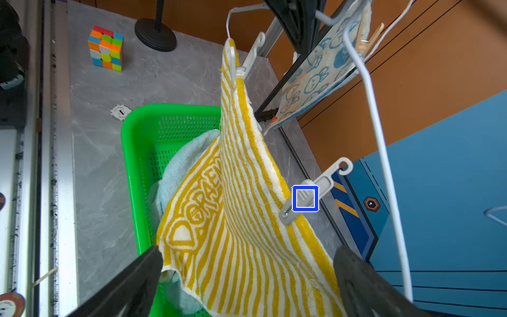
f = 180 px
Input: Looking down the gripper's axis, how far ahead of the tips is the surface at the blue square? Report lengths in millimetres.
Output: about 59 mm
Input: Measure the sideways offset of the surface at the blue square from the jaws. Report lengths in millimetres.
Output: right by 48 mm
